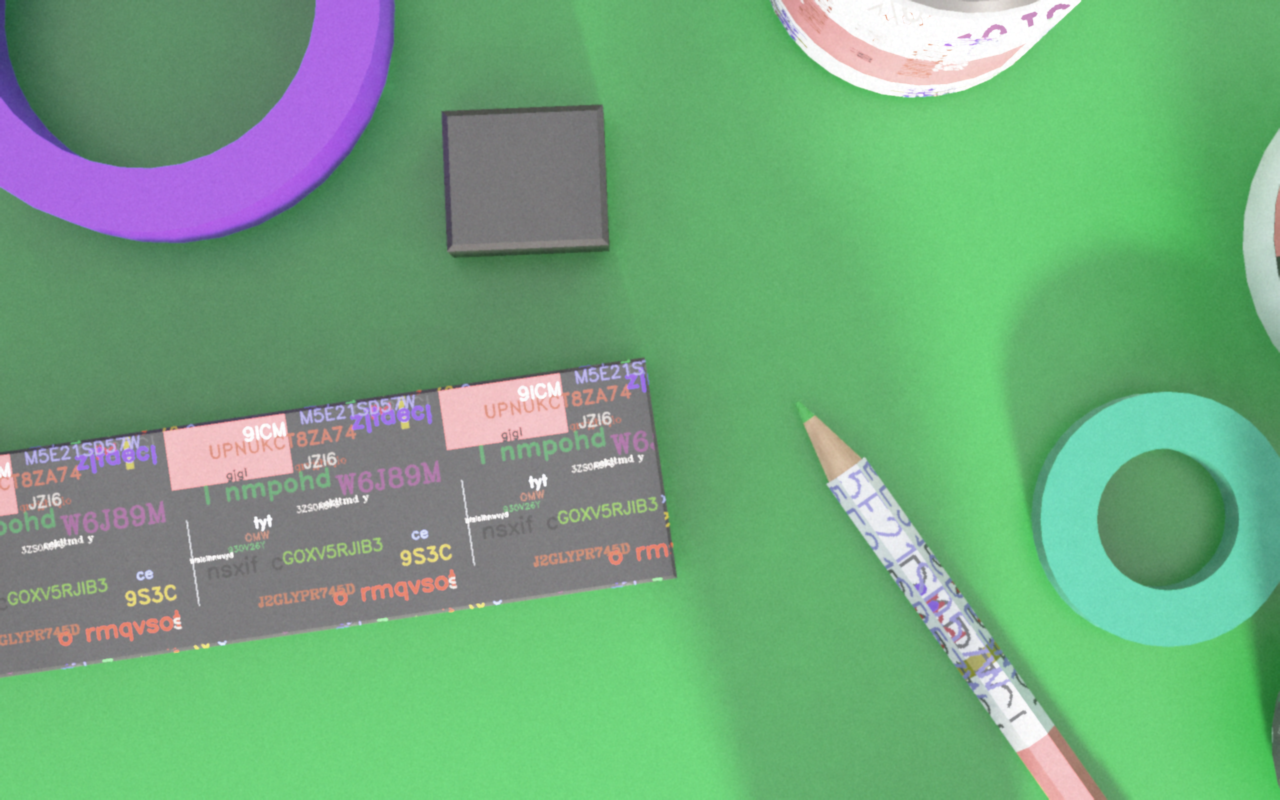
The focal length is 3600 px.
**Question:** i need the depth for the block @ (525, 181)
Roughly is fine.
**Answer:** about 79 centimetres

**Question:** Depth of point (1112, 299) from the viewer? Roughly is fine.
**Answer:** about 83 centimetres

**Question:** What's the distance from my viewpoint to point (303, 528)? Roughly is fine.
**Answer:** about 79 centimetres

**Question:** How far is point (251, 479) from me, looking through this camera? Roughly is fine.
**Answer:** about 79 centimetres

